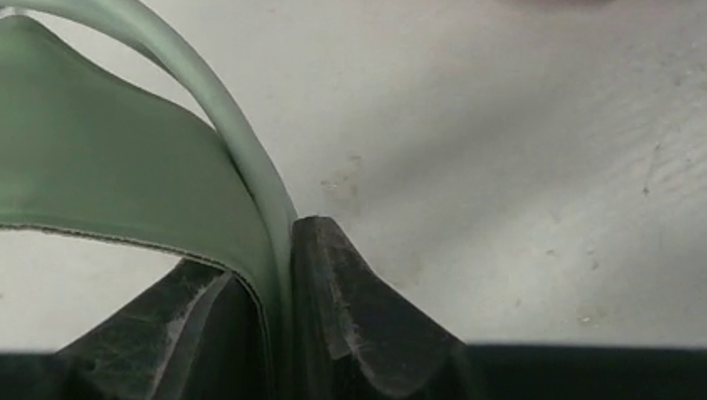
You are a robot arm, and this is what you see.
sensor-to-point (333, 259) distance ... 11.3 cm.
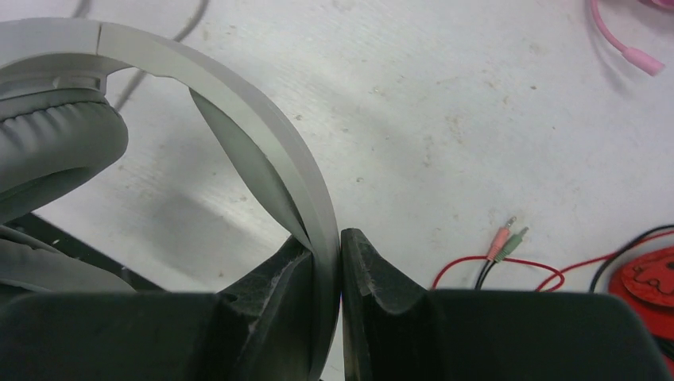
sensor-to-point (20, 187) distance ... 11.6 cm.
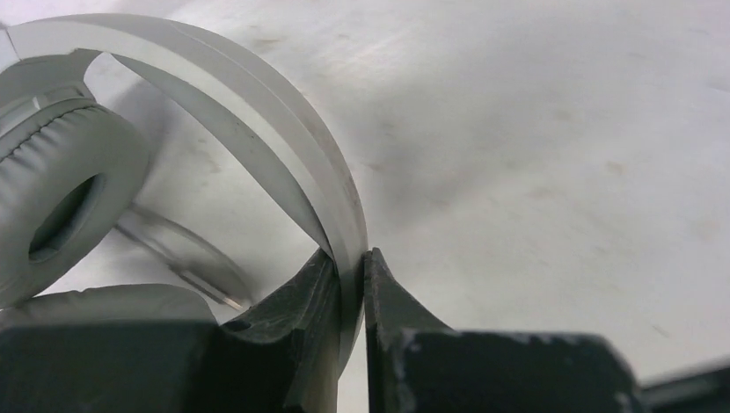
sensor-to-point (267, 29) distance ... 20.6 cm.
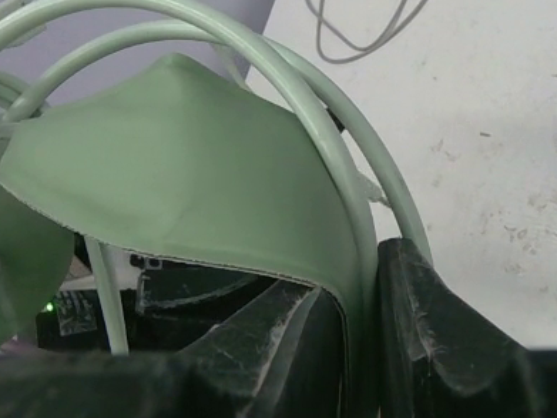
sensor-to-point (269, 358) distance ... 7.5 cm.
